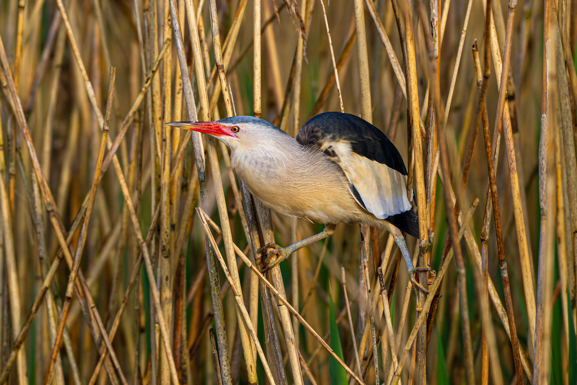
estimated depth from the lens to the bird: 65.3 cm
